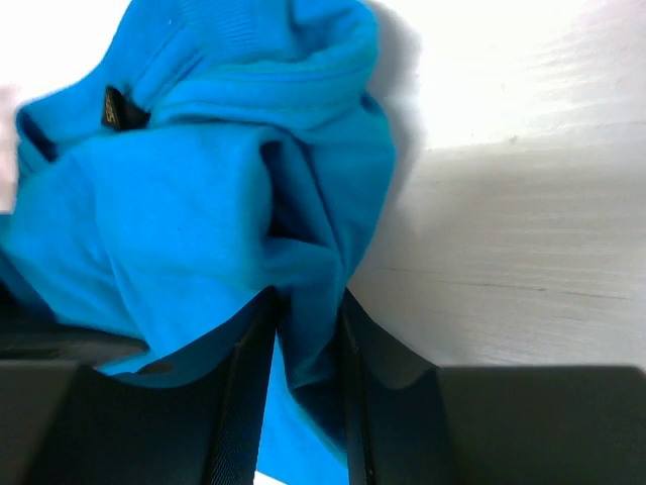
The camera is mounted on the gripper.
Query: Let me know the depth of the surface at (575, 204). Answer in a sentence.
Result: The camera is separated from the surface at (575, 204) by 0.089 m.
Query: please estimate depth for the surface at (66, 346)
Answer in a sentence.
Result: Relative to the camera, the surface at (66, 346) sits at a depth of 0.208 m.
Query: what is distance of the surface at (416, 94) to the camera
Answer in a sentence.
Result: From where the picture was taken, the surface at (416, 94) is about 0.099 m away.
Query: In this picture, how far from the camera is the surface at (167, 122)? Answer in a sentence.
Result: The surface at (167, 122) is at a depth of 0.142 m.
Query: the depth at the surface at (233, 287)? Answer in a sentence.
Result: Judging by eye, the surface at (233, 287) is 0.145 m from the camera.
